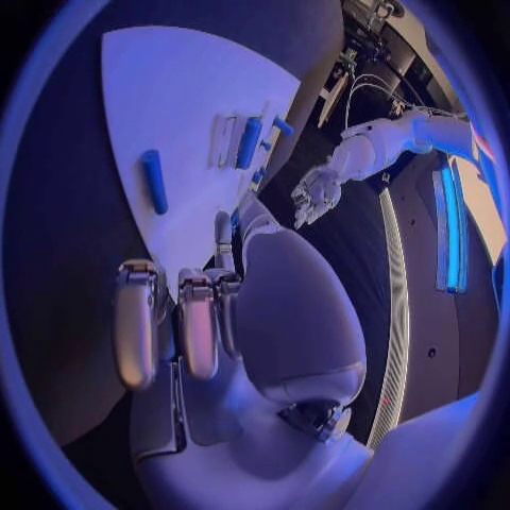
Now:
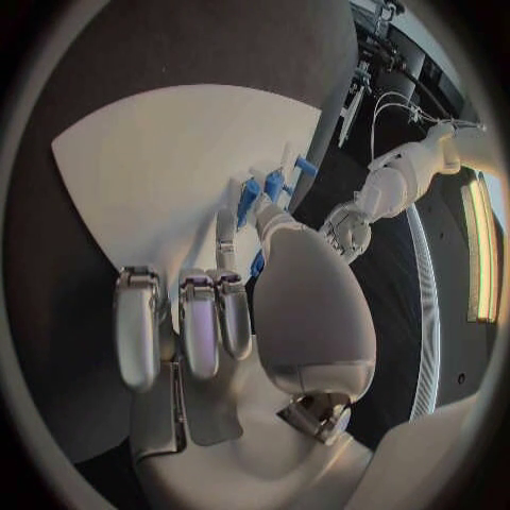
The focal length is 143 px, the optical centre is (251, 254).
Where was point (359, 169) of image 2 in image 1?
hidden
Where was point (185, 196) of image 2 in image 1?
[184, 114]
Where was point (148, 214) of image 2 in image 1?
[155, 117]
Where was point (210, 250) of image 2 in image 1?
[195, 179]
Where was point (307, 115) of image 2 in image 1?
[287, 81]
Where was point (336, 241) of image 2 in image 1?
[309, 196]
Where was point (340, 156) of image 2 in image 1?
[319, 136]
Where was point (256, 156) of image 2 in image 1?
[240, 103]
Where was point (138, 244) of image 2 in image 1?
[141, 143]
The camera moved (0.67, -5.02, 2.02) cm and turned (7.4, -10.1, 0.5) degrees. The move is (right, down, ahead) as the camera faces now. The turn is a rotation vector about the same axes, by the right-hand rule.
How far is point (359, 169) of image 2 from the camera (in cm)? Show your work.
In image 1: hidden, so can't triangulate
Estimated depth ≈ 116.5 cm
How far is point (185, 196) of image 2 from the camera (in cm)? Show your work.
In image 1: (184, 114)
Lens distortion: too large to triangulate
Estimated depth ≈ 9.3 cm
